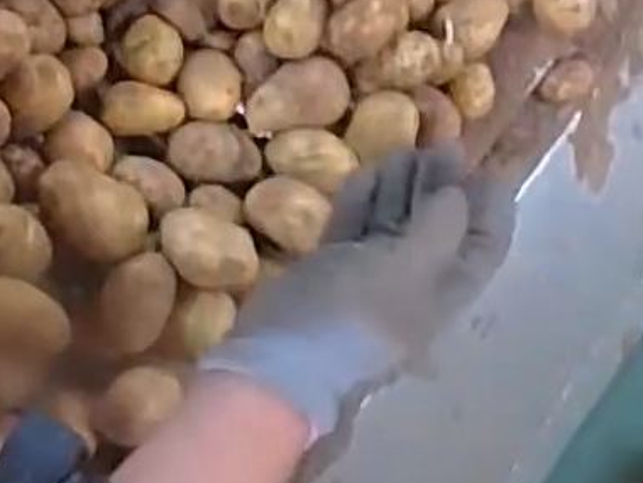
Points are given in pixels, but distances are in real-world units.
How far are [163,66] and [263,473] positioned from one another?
288 mm

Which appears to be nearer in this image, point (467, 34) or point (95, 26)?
point (95, 26)

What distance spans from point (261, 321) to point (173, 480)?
7.2 cm

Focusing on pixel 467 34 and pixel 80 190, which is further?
pixel 467 34

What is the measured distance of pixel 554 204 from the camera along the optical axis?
700 mm

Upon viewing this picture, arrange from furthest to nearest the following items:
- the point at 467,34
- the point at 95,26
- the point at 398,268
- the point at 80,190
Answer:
1. the point at 467,34
2. the point at 95,26
3. the point at 80,190
4. the point at 398,268

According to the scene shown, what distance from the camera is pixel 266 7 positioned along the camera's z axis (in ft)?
1.82

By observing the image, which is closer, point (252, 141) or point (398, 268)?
point (398, 268)

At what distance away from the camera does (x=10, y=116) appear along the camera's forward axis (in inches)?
19.46

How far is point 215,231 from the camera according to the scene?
50.9 centimetres

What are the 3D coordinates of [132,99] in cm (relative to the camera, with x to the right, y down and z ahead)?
(-10.8, -8.1, 53.7)

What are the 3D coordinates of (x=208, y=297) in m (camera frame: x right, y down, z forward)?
(-0.062, 0.031, 0.521)

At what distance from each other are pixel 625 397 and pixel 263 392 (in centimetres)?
51.9

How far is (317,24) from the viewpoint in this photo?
0.57 m

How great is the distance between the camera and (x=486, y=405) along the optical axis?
26.55 inches

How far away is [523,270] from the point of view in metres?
0.69

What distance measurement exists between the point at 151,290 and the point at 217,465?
16.0 cm

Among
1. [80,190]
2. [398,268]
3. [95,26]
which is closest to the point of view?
[398,268]

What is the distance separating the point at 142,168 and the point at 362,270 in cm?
19.1

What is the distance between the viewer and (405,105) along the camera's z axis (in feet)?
1.88

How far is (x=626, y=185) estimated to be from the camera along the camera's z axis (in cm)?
75.3

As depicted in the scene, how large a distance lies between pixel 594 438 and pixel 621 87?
0.884 feet

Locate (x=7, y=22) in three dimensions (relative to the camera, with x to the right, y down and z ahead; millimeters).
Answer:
(-164, -115, 482)
